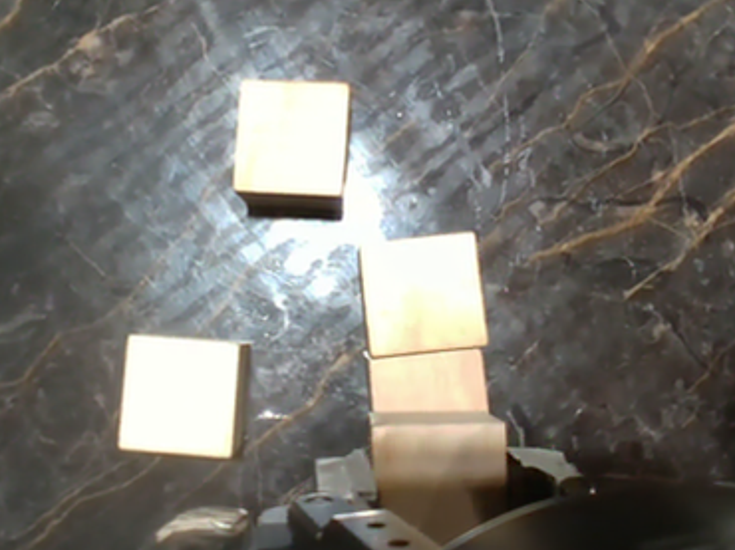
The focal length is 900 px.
the light-tan wooden block at pixel (183, 372) measured width	0.03 meters
